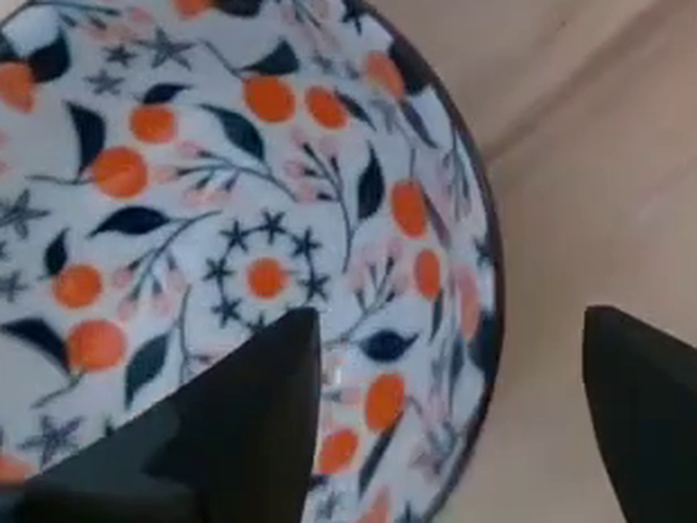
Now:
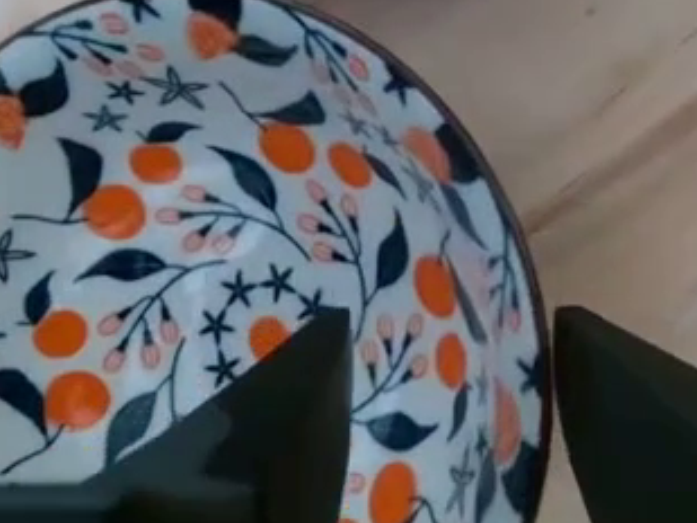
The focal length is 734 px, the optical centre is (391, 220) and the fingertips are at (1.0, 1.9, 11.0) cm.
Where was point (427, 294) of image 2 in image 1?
[403, 217]
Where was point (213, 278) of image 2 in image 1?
[212, 227]
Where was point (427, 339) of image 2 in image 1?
[405, 259]
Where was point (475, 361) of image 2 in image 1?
[445, 266]
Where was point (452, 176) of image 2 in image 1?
[406, 90]
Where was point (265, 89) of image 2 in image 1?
[244, 44]
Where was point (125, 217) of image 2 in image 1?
[129, 177]
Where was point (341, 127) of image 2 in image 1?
[313, 69]
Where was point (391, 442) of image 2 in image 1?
[381, 356]
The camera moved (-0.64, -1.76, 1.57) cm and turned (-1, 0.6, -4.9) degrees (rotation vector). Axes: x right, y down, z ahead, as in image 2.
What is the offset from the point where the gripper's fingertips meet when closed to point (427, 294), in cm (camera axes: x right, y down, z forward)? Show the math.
Same point in image 1: (403, 217)
Lens distortion: small
Corrected for the turn = (403, 217) rotated by (1, -0.6, 4.9) degrees = (396, 205)
Disparity in y = 205 - 294 = -89 px
Pixels from centre = 205 - 220 = -15 px
Depth = (focal length * move down - pixels from centre * move ahead) / disparity = (734 * (-1.76) - (-15) * 1.57) / (-89) = (-1291.84 - (-23.55)) / (-89) = -1268.29 / (-89) = 14.3 cm
Right of the camera = (x - centre x) * depth / focal length = (427 - 391) * 14.3 / 734 = 0.7 cm
Down from the camera = (y - centre y) * depth / focal length = (294 - 220) * 14.3 / 734 = 1.4 cm
From the fingertips = (right, down, depth) - fingertips = (0.7, 1.4, 14.3) - (1.0, 1.9, 11.0) = (-0.3, -0.5, 3.3) cm
Would the fingertips close on that exact spot? no
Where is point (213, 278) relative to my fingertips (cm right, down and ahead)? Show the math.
Same point in image 1: (212, 227)
Lens distortion: small
Corrected for the turn = (212, 227) rotated by (1, -0.6, 4.9) degrees = (204, 199)
Disparity in y = 199 - 278 = -79 px
Pixels from centre = 199 - 220 = -21 px
Depth = (focal length * move down - pixels from centre * move ahead) / disparity = (734 * (-1.76) - (-21) * 1.57) / (-79) = (-1291.84 - (-32.97)) / (-79) = -1258.87 / (-79) = 15.9 cm
Right of the camera = (x - centre x) * depth / focal length = (213 - 391) * 15.9 / 734 = -3.9 cm
Down from the camera = (y - centre y) * depth / focal length = (278 - 220) * 15.9 / 734 = 1.3 cm
From the fingertips = (right, down, depth) - fingertips = (-3.9, 1.3, 15.9) - (1.0, 1.9, 11.0) = (-4.9, -0.6, 4.9) cm
Would the fingertips close on that exact spot? no
